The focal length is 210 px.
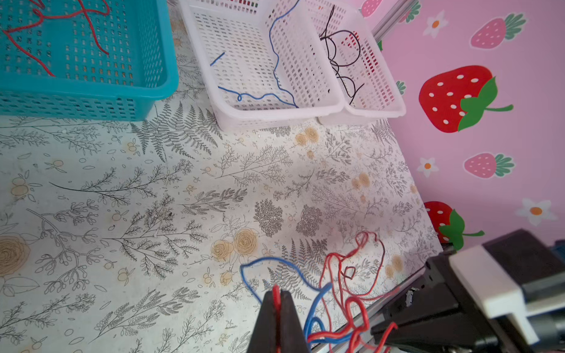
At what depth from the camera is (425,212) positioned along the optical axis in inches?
25.16

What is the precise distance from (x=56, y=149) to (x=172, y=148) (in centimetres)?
12.9

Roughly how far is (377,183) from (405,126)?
305mm

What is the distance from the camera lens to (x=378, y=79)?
1.971 ft

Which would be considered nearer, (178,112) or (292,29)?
(178,112)

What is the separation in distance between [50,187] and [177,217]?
14.0 centimetres

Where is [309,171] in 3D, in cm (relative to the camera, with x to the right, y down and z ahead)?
(5.9, -0.8, 45.3)

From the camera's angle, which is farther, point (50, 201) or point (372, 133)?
point (372, 133)

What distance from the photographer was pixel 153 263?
259 mm

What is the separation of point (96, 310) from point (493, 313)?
35.5 centimetres

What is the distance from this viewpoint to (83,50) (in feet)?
0.998

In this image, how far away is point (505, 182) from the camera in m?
0.548

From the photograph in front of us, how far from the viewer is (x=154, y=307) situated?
0.244m

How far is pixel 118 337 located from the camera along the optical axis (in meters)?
0.220

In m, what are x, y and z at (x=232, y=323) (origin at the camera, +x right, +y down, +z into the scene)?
(-0.071, 0.193, 0.280)

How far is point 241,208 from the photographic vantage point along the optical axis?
1.131 ft

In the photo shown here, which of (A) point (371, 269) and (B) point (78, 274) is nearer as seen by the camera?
(B) point (78, 274)
